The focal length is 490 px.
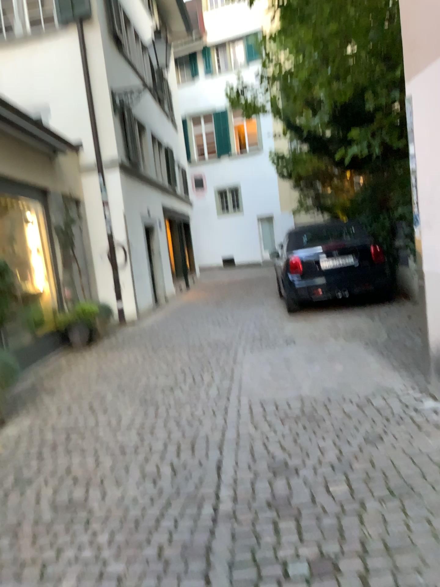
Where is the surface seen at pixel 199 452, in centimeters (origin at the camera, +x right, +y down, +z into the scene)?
(-12, 102, 305)

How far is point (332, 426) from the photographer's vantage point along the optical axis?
10.4ft

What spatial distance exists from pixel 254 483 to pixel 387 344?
2869mm

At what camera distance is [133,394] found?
14.2ft

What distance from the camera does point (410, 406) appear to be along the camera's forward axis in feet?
10.9

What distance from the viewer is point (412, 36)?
3.08 meters

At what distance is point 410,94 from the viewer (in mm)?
3258

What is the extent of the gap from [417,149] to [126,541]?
2.87 meters

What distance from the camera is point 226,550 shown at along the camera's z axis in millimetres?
2055

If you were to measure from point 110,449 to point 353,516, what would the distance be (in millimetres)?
1663

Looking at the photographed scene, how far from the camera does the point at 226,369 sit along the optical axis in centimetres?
489

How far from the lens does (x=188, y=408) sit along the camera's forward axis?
12.7 feet

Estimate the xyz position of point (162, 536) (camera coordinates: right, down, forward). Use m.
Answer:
(-0.25, 1.12, 2.19)

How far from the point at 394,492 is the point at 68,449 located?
6.77ft

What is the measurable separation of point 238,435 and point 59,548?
53.7 inches

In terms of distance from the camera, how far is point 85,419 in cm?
379

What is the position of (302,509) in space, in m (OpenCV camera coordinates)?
(0.39, 1.03, 2.28)
